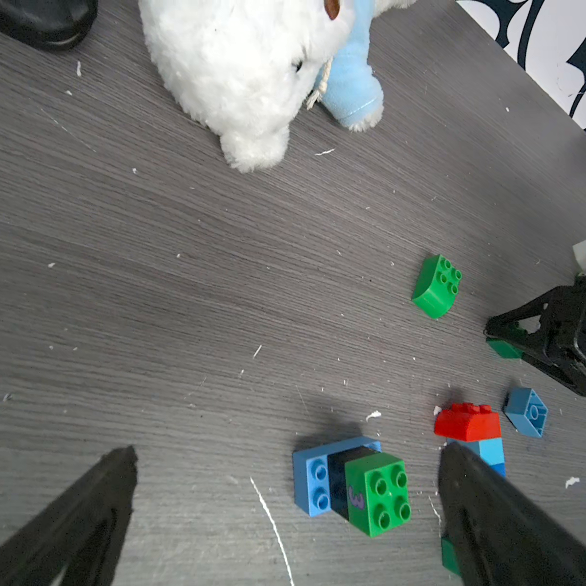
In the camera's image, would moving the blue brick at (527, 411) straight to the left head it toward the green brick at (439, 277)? Yes.
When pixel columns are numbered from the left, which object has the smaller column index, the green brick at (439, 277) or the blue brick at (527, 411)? The green brick.
